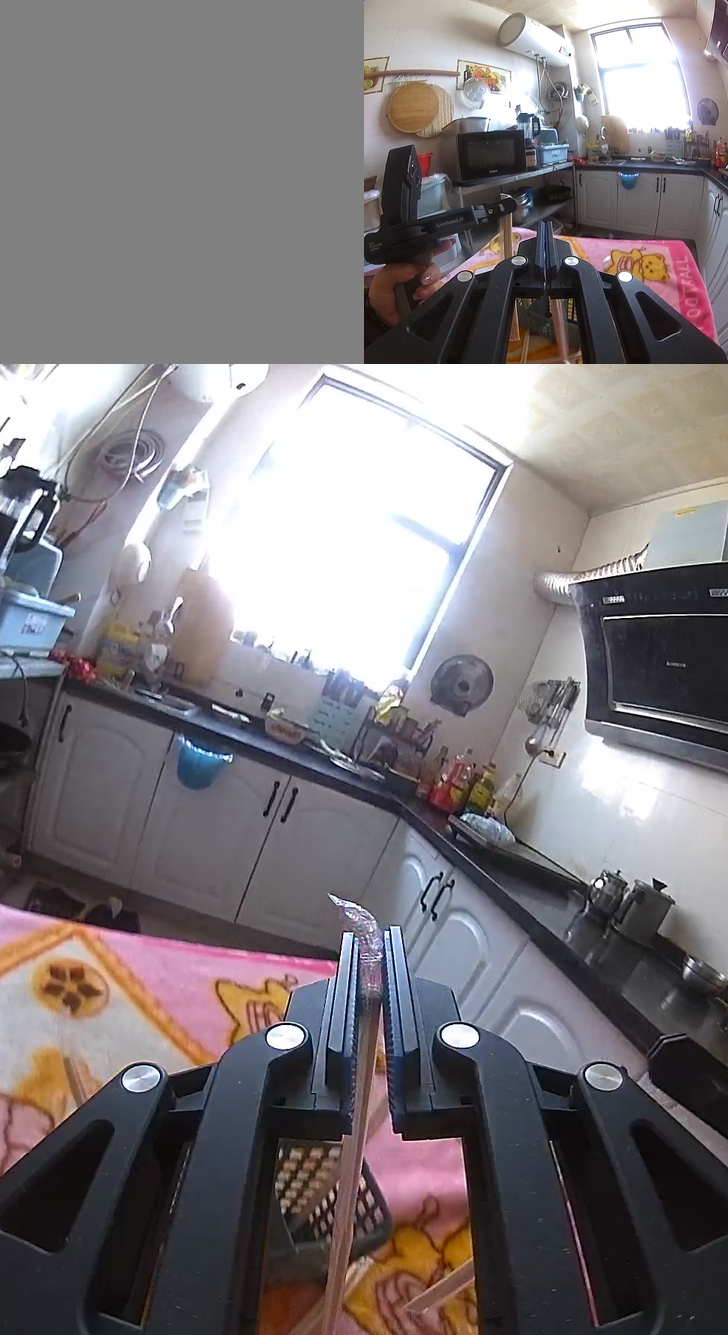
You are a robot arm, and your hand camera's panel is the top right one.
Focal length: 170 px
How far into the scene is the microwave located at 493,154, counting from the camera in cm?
90.9 centimetres
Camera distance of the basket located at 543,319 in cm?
23.2 centimetres
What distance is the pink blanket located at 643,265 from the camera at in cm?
43.7 centimetres
